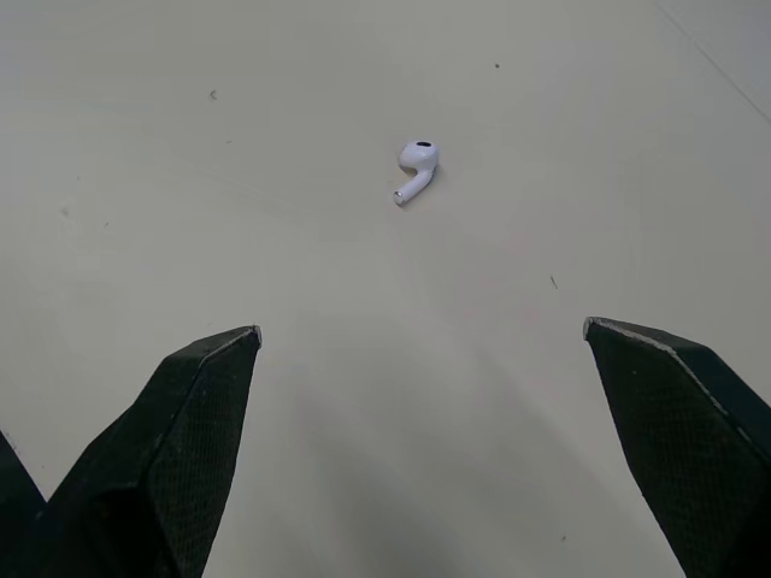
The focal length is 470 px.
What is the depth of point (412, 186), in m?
0.20
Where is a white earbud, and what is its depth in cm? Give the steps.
Location: (418, 157)
Edge pixels: (413, 195), (421, 141)
Apparent size = sqrt((421 - 413)**2 + (195 - 141)**2) = 55 px
True size ~ 2.3 cm
Distance from the camera = focal length * true size / apparent size = 470 * 2.3 / 55 = 19.7 cm
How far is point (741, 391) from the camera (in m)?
0.07
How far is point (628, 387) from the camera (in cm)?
8.5
